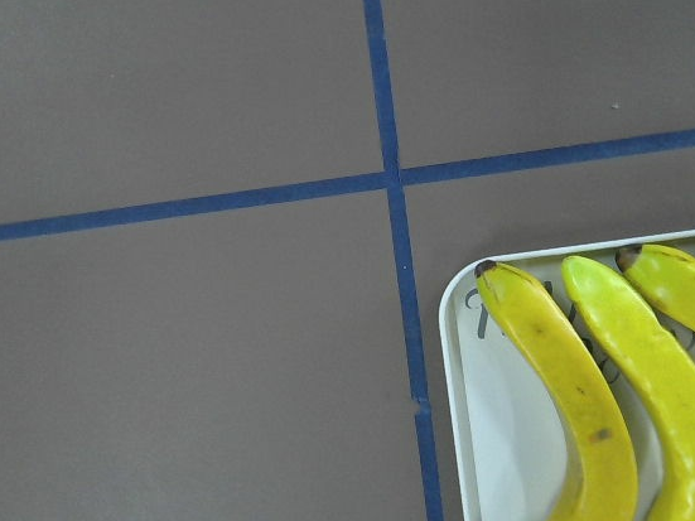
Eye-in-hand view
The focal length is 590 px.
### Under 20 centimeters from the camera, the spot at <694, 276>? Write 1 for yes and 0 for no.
0

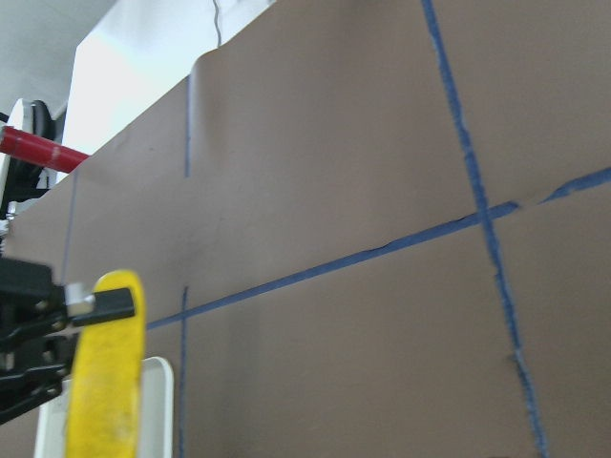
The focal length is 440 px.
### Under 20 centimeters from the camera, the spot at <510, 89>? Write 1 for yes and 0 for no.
0

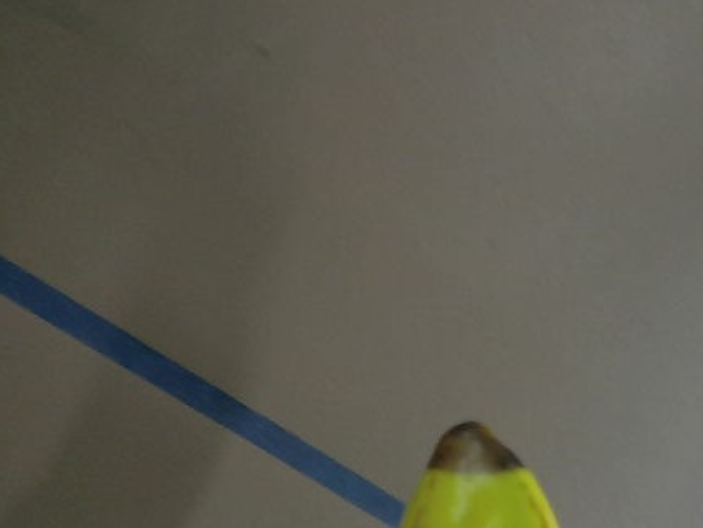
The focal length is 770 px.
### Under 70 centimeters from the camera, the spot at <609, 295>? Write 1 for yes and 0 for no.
1

